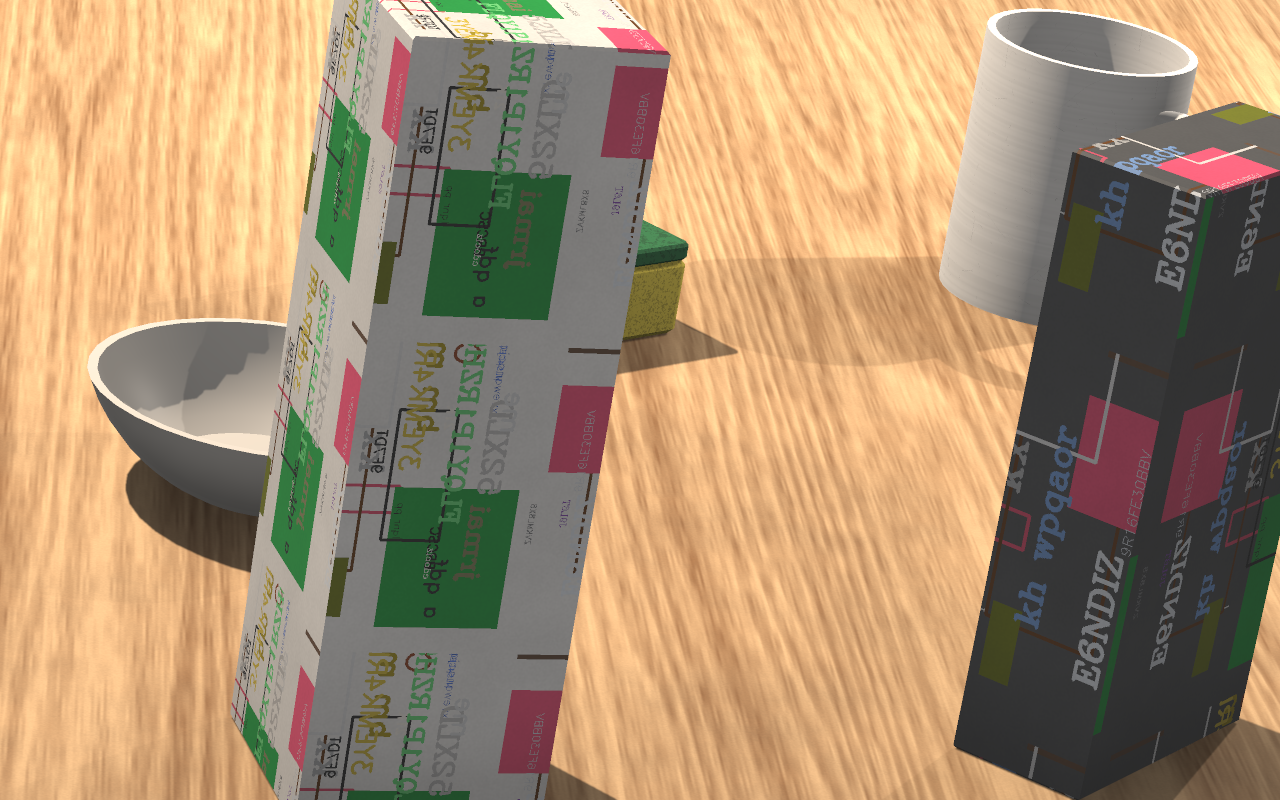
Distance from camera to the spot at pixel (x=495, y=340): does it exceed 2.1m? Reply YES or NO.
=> NO
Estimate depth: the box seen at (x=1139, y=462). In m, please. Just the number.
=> 1.32
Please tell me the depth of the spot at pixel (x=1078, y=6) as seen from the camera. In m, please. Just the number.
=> 2.14
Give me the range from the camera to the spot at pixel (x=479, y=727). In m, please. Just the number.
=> 1.27
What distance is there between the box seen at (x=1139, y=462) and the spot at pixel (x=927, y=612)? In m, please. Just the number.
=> 0.16
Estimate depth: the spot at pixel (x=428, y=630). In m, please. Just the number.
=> 1.25
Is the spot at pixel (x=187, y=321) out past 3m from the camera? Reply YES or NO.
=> NO
